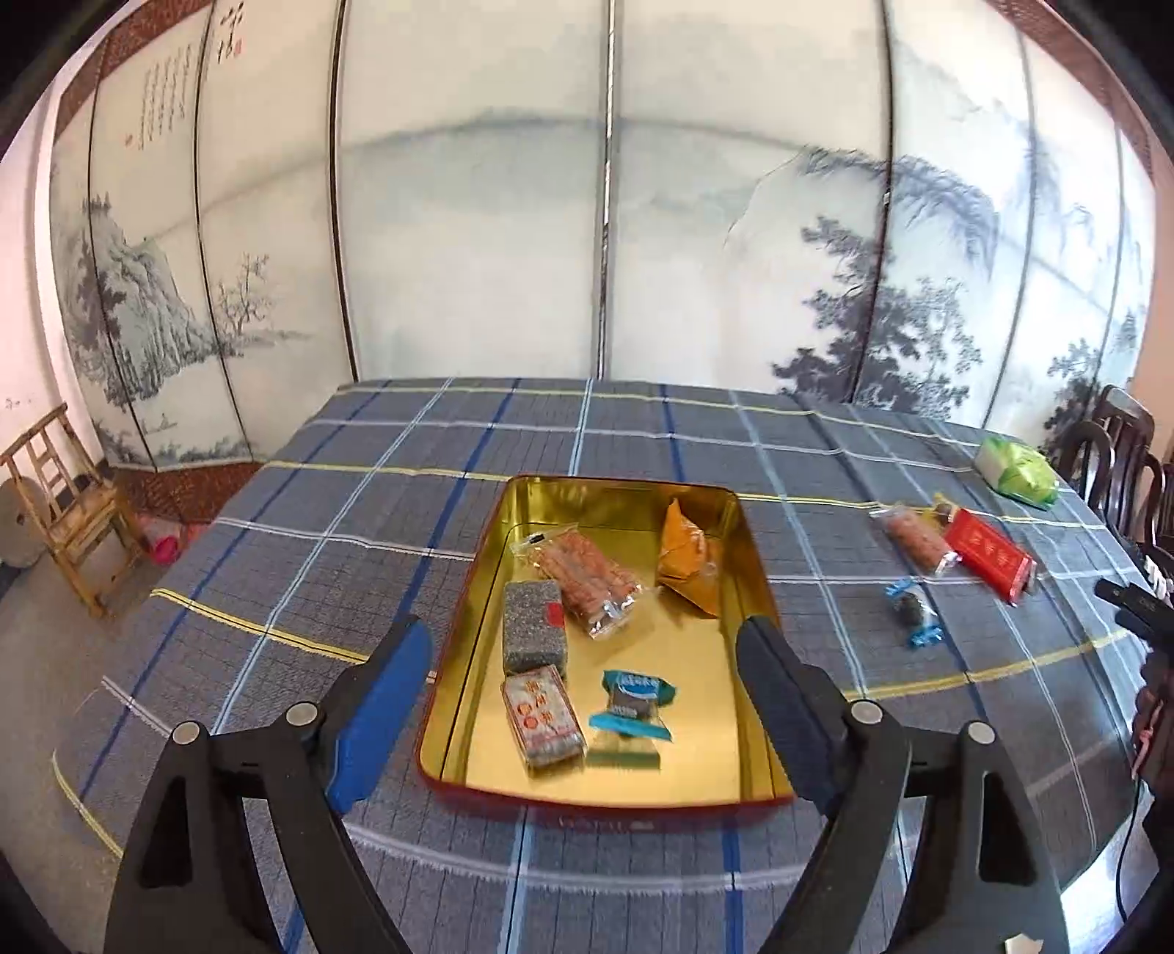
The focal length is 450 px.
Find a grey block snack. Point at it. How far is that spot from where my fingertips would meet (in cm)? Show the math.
Where the fingertips would meet: pixel (583, 616), depth ≈ 13.1 cm
Grey block snack: pixel (534, 635), depth ≈ 25.0 cm
Forward = object depth - fingertip depth = 25.0 - 13.1 = 11.9 cm
Right of the fingertips ≈ -2.8 cm
Down from the fingertips ≈ 4.4 cm
Distance = sqrt(forward^2 + right^2 + down^2) = sqrt(11.9^2 + (-2.8)^2 + 4.4^2) = 13.0 cm
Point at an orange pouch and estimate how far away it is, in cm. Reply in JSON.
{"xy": [687, 558], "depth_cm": 30.2}
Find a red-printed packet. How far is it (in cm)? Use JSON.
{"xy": [541, 714], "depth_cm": 21.1}
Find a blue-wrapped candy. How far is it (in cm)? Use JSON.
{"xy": [632, 701], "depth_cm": 21.7}
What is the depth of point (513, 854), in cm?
16.8
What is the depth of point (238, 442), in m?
1.02
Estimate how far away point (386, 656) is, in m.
0.09
